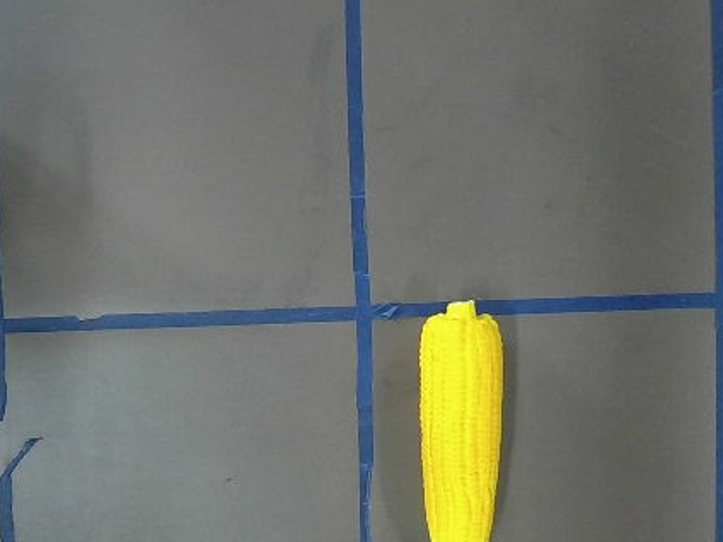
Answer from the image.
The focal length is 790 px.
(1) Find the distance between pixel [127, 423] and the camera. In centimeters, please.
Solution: ~51.3 centimeters
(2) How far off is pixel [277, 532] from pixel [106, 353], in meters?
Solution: ~0.166 meters
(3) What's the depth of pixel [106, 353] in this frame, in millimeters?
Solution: ~513 millimeters
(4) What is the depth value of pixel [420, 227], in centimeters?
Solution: ~52.8 centimeters
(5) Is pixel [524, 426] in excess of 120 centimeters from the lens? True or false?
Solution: False
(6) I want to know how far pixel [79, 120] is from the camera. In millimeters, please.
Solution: ~513 millimeters
